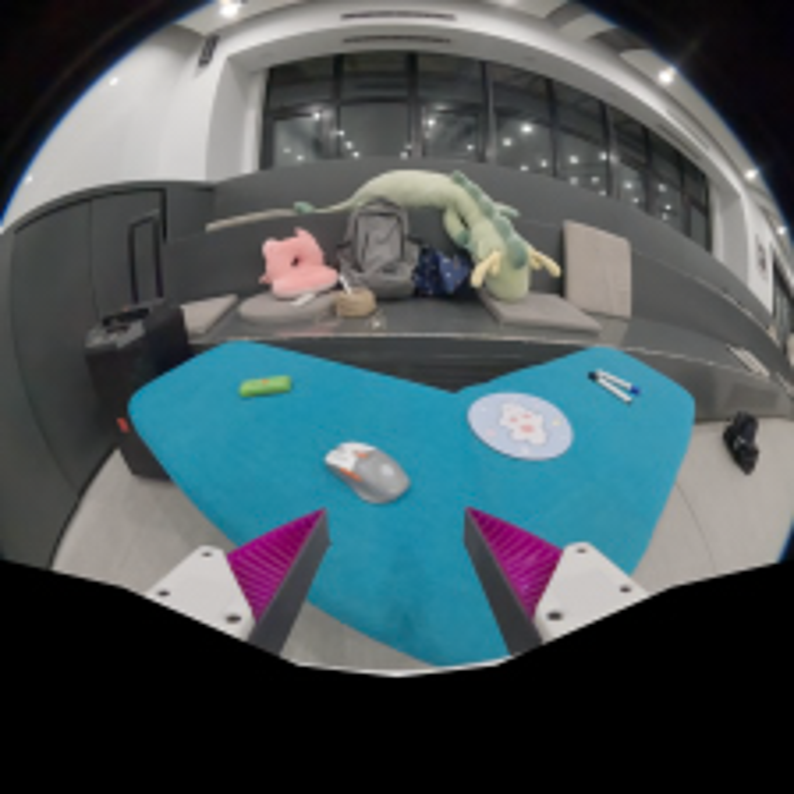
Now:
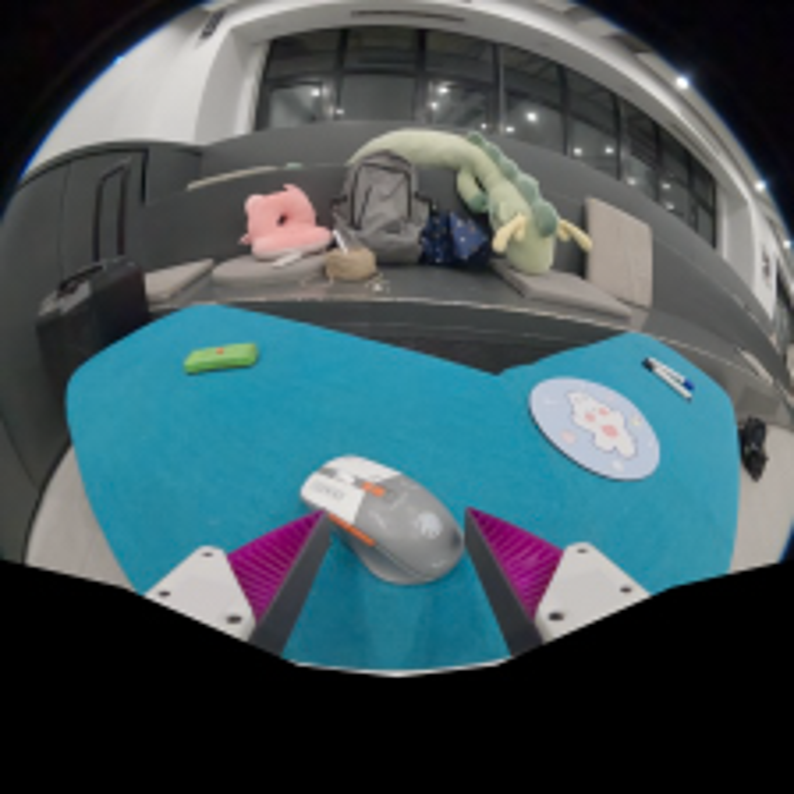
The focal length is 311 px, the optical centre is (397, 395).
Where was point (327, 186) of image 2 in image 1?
[332, 229]
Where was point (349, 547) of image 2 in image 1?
[349, 487]
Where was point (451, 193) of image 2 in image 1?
[439, 230]
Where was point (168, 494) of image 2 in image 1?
[244, 468]
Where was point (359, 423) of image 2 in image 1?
[358, 426]
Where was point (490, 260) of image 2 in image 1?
[475, 290]
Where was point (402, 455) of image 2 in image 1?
[381, 443]
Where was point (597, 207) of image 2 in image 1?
[574, 229]
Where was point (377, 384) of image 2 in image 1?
[370, 402]
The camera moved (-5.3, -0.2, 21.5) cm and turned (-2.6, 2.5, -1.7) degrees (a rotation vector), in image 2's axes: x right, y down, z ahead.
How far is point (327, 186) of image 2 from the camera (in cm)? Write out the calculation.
Same point in image 1: (332, 229)
Lens distortion: too large to triangulate
Estimated depth: about 99.0 cm
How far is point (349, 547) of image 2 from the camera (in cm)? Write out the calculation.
Same point in image 1: (349, 487)
Lens distortion: too large to triangulate
Estimated depth: about 19.9 cm
